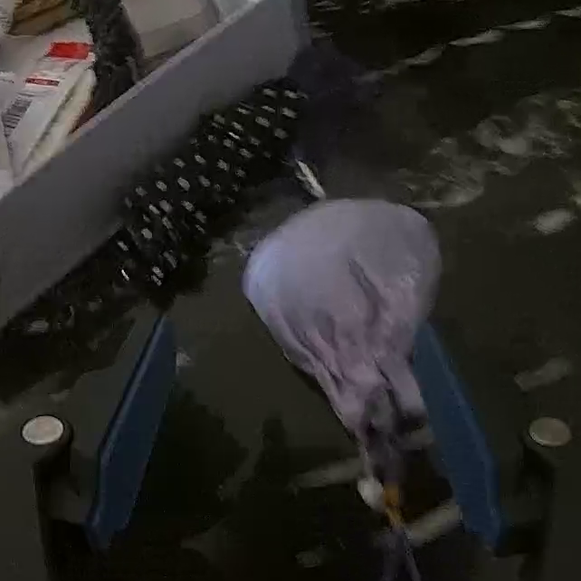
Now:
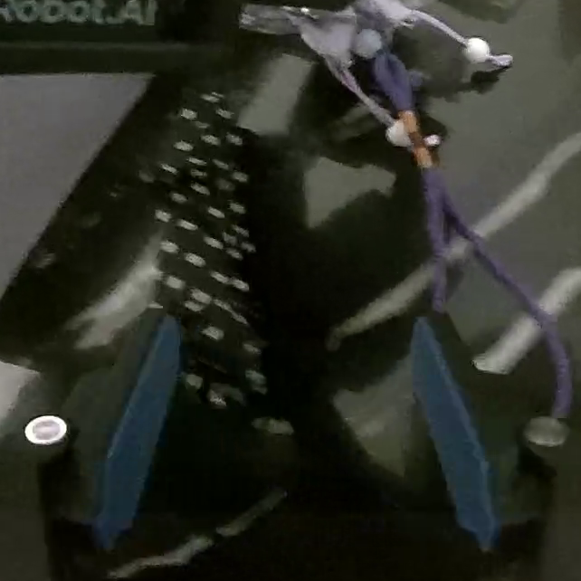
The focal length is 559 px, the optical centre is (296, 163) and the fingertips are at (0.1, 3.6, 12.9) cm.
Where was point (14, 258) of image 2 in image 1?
[8, 311]
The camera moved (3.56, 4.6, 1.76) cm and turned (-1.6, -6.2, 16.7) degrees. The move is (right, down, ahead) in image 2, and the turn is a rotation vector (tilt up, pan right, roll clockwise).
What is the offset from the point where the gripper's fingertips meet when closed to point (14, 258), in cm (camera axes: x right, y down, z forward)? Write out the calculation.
Match in image 1: (8, 311)
Lens distortion: noticeable, but triangulation still works here
Without the rotation = (8, 311) rotated by (1.6, 6.2, -16.7) degrees = (131, 353)
Disparity in x = 131 - 14 = 117 px
Pixels from centre = 131 - 296 = -165 px
Depth = (focal length · move right - pixels from centre · move ahead) / disparity = (559 · 3.56 - (-165) · 1.76) / 117 = (1990.04 - (-290.4)) / 117 = 2280.44 / 117 = 19.5 cm
Right of the camera ≈ -11.0 cm
Down from the camera ≈ 3.7 cm
From the fingertips = (right, down, depth) - fingertips = (-11.0, 3.7, 19.5) - (0.1, 3.6, 12.9) = (-11.1, 0.1, 6.6) cm
Is that point where the fingertips would close? no
